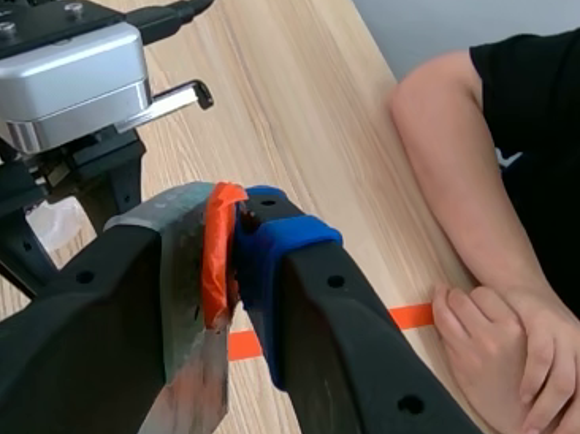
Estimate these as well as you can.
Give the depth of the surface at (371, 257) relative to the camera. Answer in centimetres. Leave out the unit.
55.7
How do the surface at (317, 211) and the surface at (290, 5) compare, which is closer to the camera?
surface at (317, 211)
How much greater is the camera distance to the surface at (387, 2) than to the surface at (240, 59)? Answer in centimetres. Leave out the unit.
29.4
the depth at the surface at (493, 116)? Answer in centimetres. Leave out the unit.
63.0
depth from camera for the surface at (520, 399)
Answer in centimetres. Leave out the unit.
48.8
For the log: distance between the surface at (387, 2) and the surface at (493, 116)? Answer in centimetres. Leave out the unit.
36.6
